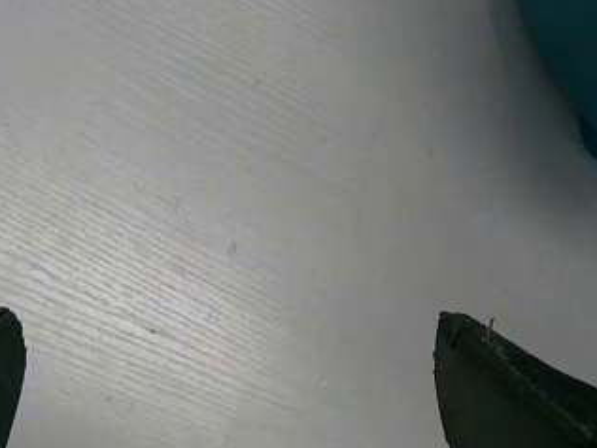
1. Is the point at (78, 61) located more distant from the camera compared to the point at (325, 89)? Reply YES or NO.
NO.
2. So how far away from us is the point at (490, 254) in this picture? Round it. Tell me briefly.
Close to 39 centimeters.
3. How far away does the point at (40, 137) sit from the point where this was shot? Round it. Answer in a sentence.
The point at (40, 137) sits about 30 centimeters away.
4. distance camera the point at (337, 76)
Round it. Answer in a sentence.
That's 37 centimeters.
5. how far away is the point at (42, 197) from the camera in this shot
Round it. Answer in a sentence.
The camera is 30 centimeters from the point at (42, 197).
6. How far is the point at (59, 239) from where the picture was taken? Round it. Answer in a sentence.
The camera is 30 centimeters from the point at (59, 239).
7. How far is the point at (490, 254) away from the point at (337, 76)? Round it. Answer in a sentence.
They're about 12 centimeters apart.
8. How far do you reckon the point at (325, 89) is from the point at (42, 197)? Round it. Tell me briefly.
Roughly 15 centimeters.
